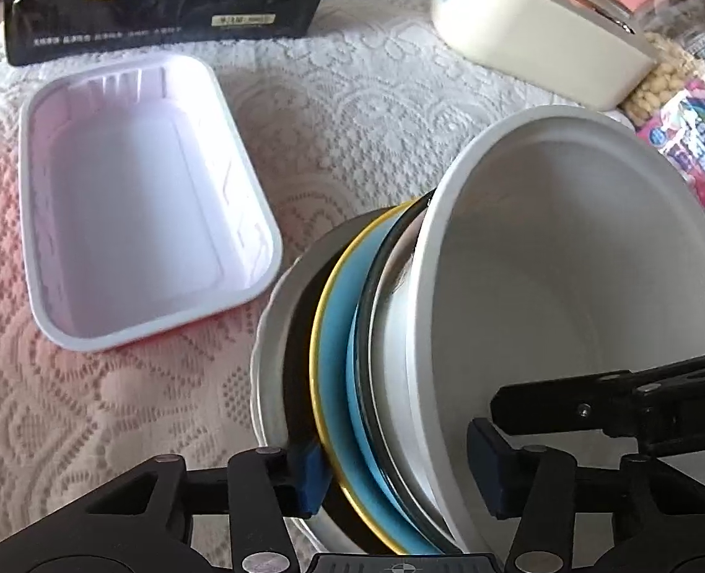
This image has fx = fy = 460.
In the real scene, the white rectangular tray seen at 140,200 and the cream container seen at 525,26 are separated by 35.2 centimeters, point to point.
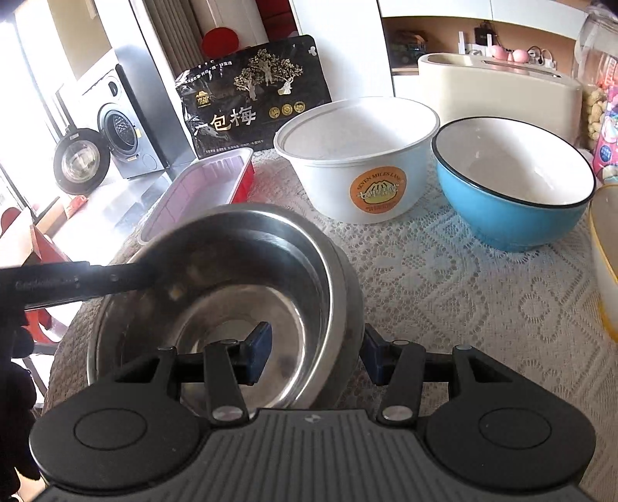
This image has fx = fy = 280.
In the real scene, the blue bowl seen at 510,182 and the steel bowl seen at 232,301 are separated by 25.5 centimeters, point to point.
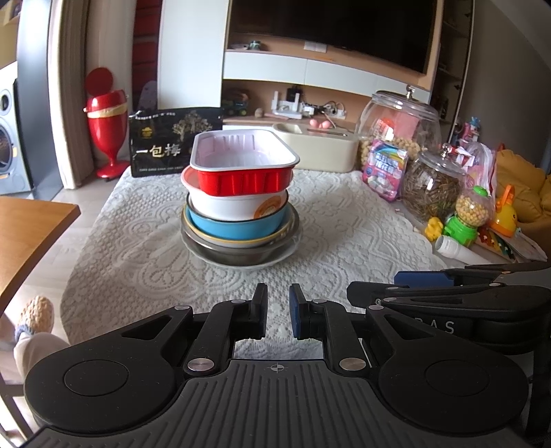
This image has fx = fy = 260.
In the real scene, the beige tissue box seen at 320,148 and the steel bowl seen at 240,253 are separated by 44.8 centimeters, point to point.
